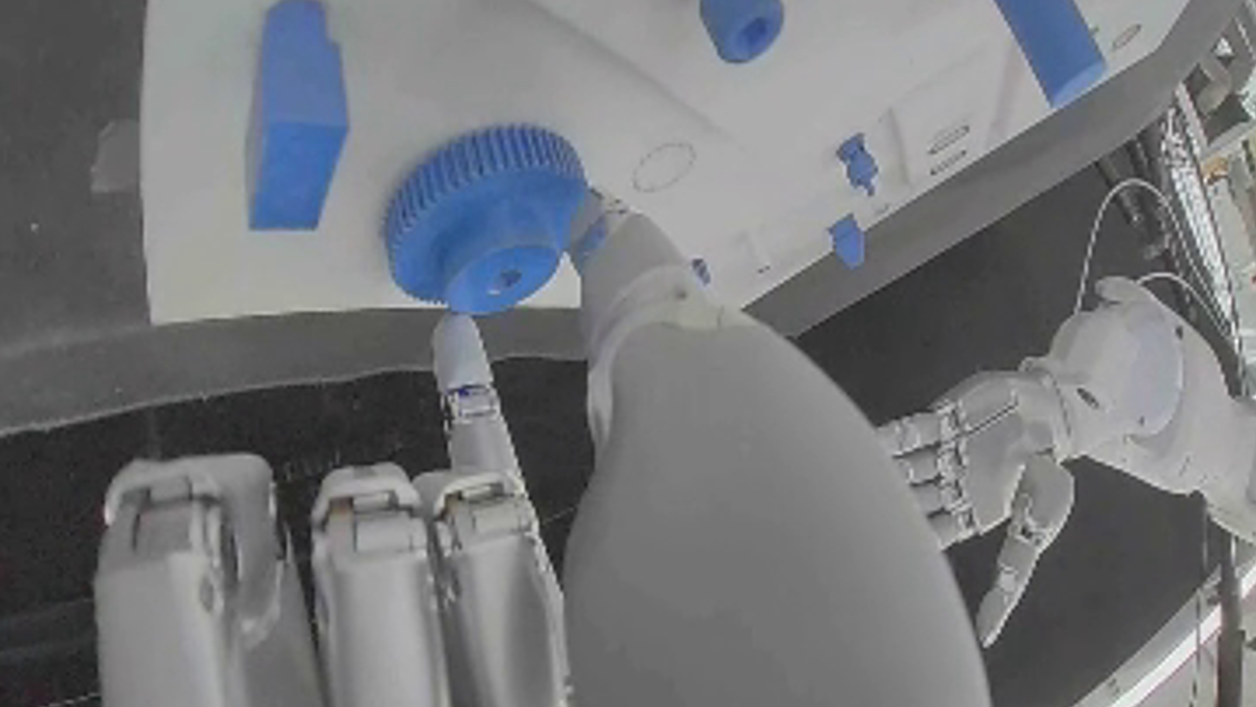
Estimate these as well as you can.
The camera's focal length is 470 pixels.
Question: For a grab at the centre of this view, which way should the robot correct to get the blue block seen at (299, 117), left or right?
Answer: Left

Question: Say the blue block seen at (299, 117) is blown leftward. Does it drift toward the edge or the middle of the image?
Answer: The edge

